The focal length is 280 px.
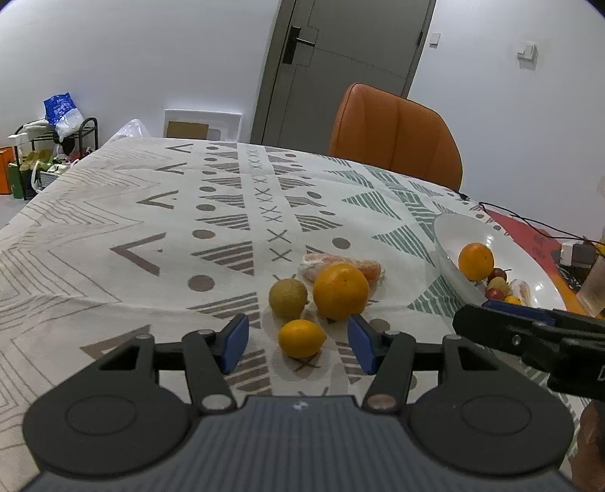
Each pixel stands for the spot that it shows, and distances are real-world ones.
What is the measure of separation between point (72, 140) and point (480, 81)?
223.2 cm

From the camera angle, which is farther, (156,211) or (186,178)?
(186,178)

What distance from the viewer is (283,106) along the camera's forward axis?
1.475 m

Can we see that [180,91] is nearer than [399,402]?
No

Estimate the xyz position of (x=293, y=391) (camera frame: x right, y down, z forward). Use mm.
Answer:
(-3, 78, 143)

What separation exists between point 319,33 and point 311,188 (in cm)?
144.4

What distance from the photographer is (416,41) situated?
1.279 m

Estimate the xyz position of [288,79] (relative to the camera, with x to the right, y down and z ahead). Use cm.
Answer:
(-6.5, -98.3, 137.9)

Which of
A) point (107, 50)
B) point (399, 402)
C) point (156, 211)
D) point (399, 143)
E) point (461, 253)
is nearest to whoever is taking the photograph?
point (399, 402)

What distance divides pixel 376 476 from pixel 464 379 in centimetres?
4.0

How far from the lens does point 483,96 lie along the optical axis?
0.922 metres

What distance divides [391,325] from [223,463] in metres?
0.181

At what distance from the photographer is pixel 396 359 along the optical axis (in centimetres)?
8.0

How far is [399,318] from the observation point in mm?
207

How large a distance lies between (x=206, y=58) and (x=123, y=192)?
1434mm

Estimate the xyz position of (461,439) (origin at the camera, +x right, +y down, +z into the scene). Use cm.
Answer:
(3.3, 3.9, 4.1)

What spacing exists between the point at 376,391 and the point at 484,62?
148.9 cm

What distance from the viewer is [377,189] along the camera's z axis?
0.405m

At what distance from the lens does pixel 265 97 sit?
4.686 feet

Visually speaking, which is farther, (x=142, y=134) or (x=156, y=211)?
(x=142, y=134)

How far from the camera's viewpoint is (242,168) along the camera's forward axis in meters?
0.357

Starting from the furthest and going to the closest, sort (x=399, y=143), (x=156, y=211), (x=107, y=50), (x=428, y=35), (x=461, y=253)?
(x=428, y=35), (x=107, y=50), (x=399, y=143), (x=461, y=253), (x=156, y=211)

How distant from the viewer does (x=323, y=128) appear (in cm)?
159.3
